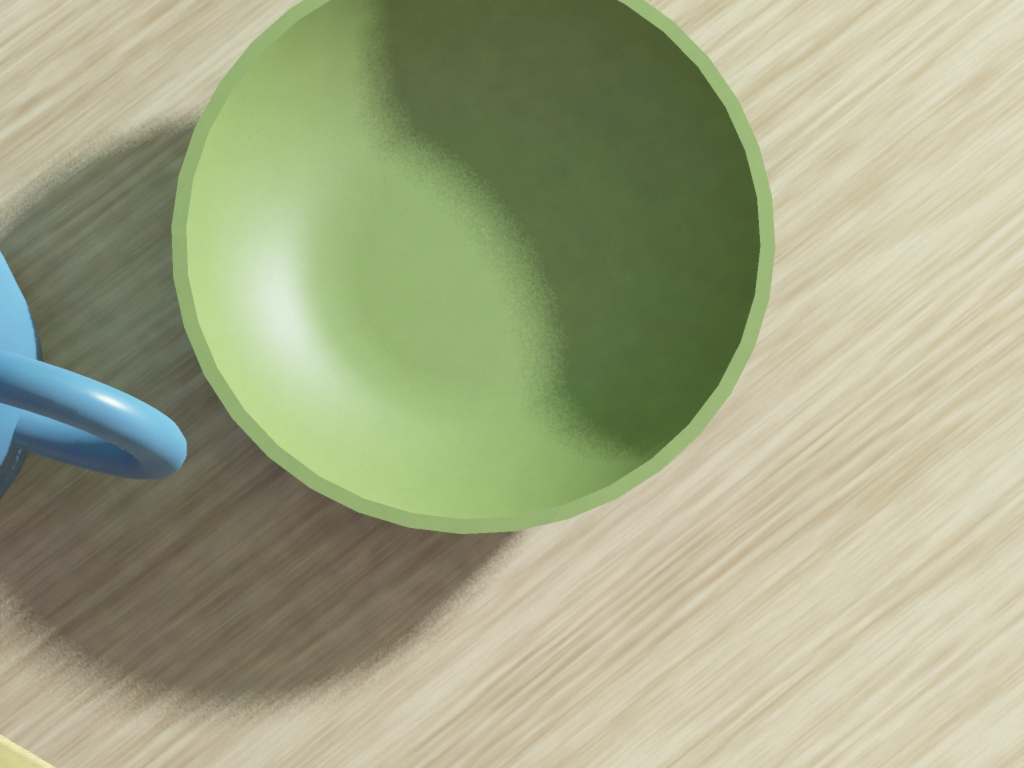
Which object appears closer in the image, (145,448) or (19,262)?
(145,448)

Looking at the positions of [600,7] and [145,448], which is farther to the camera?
[600,7]

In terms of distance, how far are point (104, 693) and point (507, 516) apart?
9.2 cm

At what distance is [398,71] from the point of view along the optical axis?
820 millimetres

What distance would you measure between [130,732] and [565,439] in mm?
106

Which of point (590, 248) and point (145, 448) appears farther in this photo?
point (590, 248)

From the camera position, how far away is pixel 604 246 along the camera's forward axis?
0.818 m

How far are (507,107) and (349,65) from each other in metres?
0.034

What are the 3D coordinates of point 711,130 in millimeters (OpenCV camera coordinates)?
(41, -52, 805)

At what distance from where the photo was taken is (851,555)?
2.653 ft

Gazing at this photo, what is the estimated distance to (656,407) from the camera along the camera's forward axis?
31.48 inches

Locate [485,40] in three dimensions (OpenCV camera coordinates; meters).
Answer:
(-0.005, -0.071, 0.819)

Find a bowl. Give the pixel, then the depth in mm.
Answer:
(473, 252), 818 mm

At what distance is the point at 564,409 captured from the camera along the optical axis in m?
0.809

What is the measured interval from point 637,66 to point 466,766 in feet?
0.483

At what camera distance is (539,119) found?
32.40 inches

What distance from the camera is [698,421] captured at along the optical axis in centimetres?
78.5

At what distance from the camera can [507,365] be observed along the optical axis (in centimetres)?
81.3
